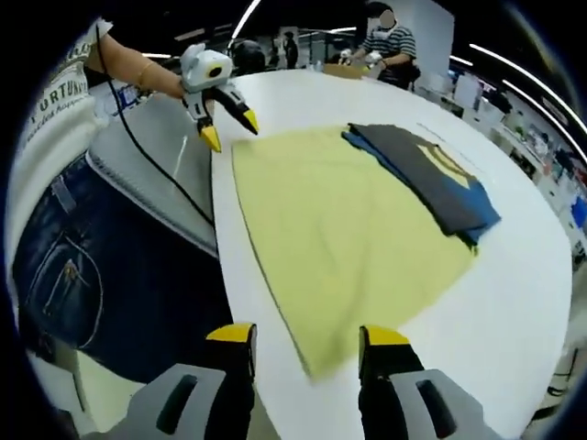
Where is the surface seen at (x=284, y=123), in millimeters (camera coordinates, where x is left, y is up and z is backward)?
(41, 246, -377)

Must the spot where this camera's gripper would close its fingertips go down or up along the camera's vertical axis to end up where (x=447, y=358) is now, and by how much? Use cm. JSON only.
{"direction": "down", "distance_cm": 5.6}

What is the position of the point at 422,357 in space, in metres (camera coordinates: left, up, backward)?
(-0.101, -0.104, -0.119)

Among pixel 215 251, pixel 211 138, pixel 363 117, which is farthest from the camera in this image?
pixel 363 117

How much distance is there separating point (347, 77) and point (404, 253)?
1.27 meters

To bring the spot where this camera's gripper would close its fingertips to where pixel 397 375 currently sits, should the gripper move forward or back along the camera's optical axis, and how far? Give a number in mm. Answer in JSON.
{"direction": "back", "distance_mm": 73}

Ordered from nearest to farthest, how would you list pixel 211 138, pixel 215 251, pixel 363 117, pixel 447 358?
1. pixel 447 358
2. pixel 215 251
3. pixel 211 138
4. pixel 363 117

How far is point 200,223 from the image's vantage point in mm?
199

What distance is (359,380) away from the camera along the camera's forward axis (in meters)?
0.12

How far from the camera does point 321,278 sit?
169 millimetres

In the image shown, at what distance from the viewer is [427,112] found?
56.2cm

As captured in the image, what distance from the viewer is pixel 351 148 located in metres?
0.30

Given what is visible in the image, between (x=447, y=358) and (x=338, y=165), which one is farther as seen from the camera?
(x=338, y=165)

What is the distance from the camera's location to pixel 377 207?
0.22m

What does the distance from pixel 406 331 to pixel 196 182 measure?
303 mm

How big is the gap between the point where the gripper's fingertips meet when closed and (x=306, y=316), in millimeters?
26

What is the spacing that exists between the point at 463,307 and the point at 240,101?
1.391 feet

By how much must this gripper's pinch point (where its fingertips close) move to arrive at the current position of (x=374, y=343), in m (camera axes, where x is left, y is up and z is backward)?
(-0.024, 0.002, 0.046)

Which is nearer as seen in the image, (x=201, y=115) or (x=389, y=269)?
(x=389, y=269)

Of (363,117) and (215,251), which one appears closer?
(215,251)

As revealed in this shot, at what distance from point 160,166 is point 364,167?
0.27 metres

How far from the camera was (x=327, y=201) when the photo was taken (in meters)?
0.22

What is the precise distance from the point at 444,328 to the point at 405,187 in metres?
0.19

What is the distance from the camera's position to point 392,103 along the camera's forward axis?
1.837 feet

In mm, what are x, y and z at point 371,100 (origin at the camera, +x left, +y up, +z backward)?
(-246, 485, -546)

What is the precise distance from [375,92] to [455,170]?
66.7cm

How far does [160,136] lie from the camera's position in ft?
0.65
